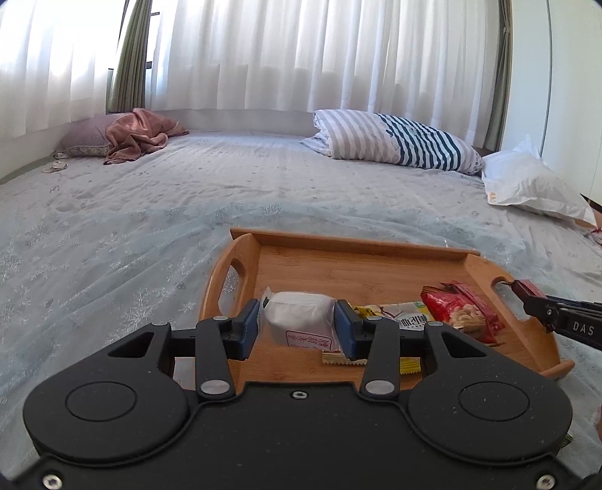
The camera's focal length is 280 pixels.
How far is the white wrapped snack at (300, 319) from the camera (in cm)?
15.3
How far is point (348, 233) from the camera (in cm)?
41.0
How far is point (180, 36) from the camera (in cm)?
116.3
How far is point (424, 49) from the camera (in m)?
1.292
